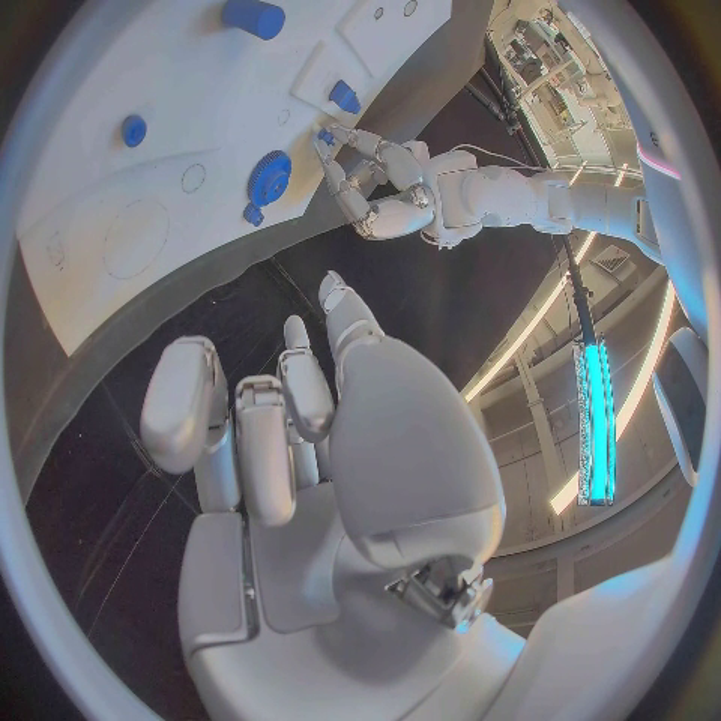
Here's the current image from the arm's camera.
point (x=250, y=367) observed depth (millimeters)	712
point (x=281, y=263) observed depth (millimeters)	978
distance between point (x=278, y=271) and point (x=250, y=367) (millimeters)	499
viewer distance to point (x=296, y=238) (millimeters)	423
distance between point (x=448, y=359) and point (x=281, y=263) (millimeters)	1001
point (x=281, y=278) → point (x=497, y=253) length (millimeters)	1061
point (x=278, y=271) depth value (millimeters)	1005
